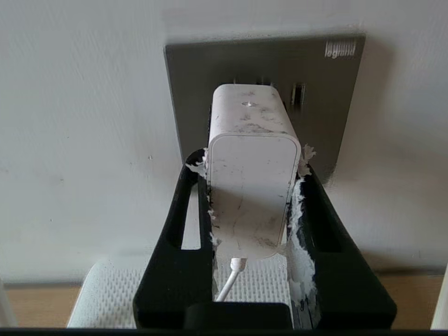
camera to the socket plate @ (330, 94) distance pls
Give it in centimetres.
14.7 centimetres.
Find the distance between the spot at (20, 248) and the camera. Give it in centimetres.
22.6 centimetres.
Between the spot at (36, 320) and the spot at (21, 148), which is at greater depth?
The spot at (36, 320).
